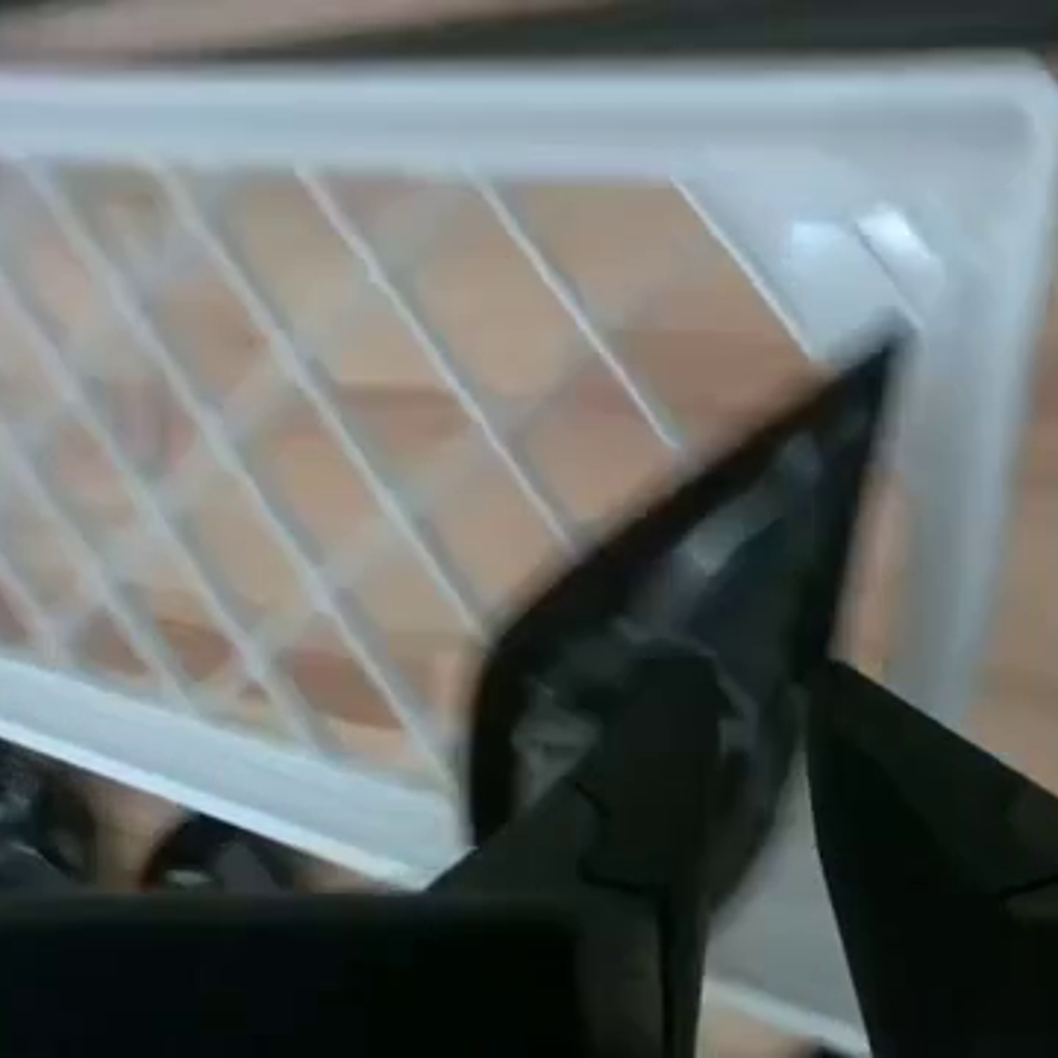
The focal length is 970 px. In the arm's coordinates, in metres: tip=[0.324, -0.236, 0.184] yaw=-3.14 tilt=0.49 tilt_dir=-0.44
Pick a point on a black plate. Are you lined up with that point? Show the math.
Black plate: pixel (686, 601)
Spot straight below the gripper: (791, 683)
Gap right in the picture ≈ -0.013 m
Gap up in the picture ≈ 0.010 m
Picture right, in the arm's axes = (cos(yaw), sin(yaw)) = (cos(-3.14), sin(-3.14)) = (-1.000, -0.002)
Picture up, in the arm's axes = (-sin(yaw), cos(yaw)) = (0.002, -1.000)
Move = gap right × picture right + gap up × picture up = -0.013 × (-1.000, -0.002) + 0.010 × (0.002, -1.000) = (0.013, -0.010) m
New position = tip + move = (0.324, -0.236) + (0.013, -0.010) = (0.337, -0.246) m
Distance to move = √(0.013² + (-0.010)²) = 0.016 m
Lined up (within 0.02 m)? 0.016 < 0.02, so yes
